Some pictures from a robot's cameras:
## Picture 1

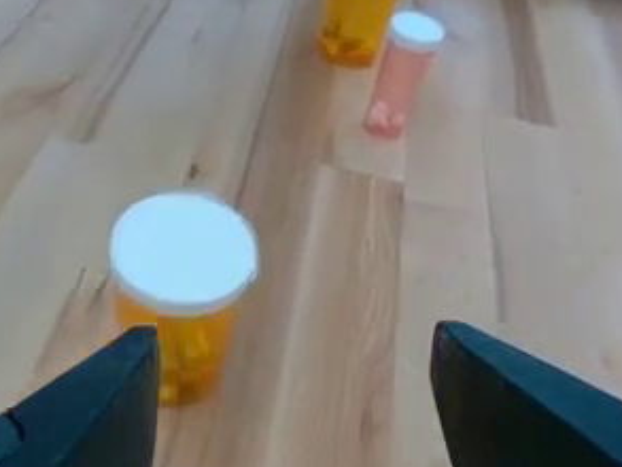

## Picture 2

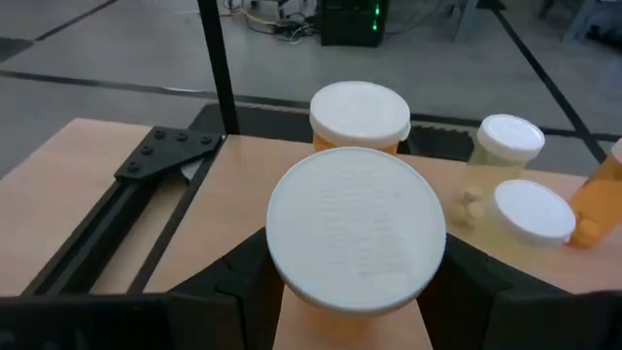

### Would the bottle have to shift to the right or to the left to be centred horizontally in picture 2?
left

